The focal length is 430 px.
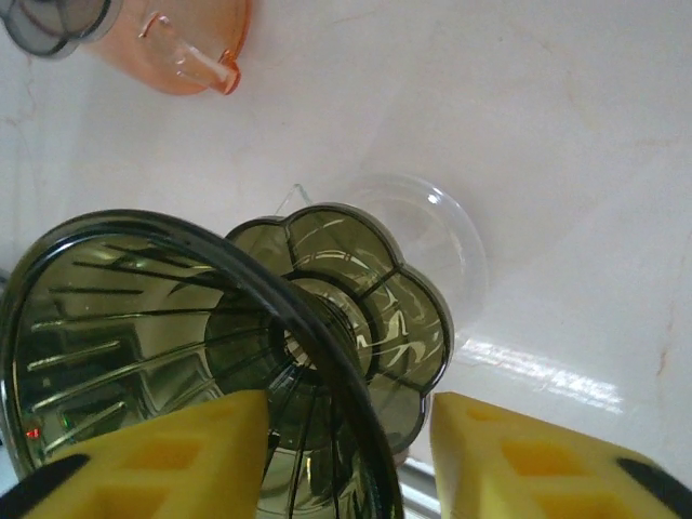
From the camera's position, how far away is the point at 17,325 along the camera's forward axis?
0.329ft

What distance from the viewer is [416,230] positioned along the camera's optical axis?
246mm

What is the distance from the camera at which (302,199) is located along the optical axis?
27.0 cm

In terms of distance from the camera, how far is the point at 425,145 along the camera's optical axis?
235 mm

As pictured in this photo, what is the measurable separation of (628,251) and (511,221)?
5.7cm

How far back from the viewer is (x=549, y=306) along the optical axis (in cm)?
22.8

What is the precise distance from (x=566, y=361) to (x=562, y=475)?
0.19 m

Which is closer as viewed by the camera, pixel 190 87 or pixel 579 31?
pixel 579 31

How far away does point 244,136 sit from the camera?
27.6 centimetres

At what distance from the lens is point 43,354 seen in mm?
109

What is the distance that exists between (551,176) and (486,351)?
103 millimetres

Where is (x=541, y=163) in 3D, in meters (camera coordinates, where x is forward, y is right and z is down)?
(0.215, 0.100, -0.049)

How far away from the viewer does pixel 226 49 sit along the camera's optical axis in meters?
0.24

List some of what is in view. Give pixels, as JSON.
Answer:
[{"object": "green dripper", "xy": [162, 324]}]

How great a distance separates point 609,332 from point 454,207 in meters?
0.10

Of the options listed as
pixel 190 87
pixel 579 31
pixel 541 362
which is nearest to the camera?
pixel 579 31

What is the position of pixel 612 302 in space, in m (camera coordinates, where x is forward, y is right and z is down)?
(0.216, 0.138, 0.022)

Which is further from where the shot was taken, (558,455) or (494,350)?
(494,350)
